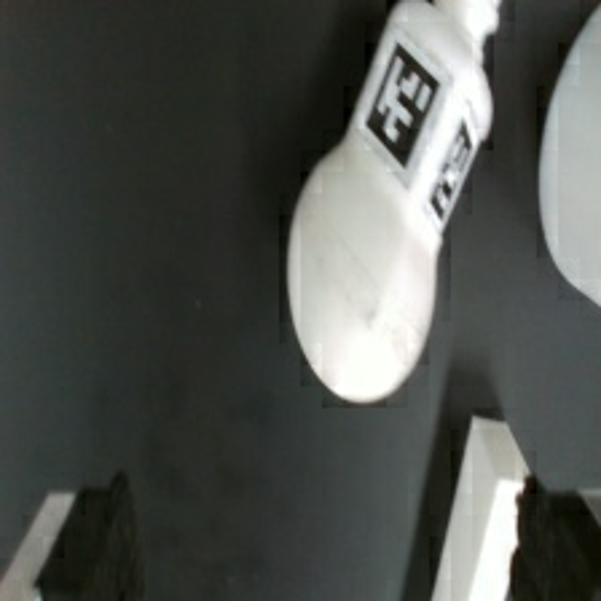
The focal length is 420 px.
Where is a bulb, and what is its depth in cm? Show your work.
Location: (376, 242)
Edge pixels: (316, 167), (452, 209)
Size in pixels = sqrt((452 - 316)^2 + (209 - 167)^2) = 142 px
Physical size: about 5.5 cm
Depth = focal length * physical size / size in pixels = 420 * 5.5 / 142 = 16.3 cm
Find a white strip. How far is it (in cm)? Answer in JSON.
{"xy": [492, 497], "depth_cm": 21.8}
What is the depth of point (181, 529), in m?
0.24
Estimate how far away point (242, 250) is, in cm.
20.6
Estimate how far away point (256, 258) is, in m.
0.21
